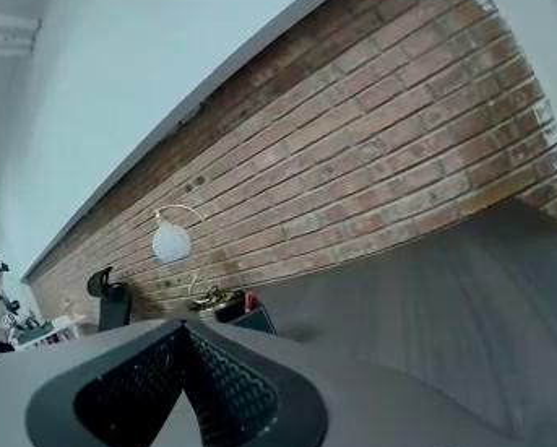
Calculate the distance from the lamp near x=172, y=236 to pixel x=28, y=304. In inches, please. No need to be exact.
163 in
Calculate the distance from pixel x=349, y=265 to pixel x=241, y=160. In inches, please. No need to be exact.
18 in
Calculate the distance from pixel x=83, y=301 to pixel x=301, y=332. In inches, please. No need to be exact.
83 in
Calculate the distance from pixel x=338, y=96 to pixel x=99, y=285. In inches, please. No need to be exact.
53 in
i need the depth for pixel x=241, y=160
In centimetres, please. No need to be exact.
80 cm
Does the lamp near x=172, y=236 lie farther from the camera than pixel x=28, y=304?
Nope
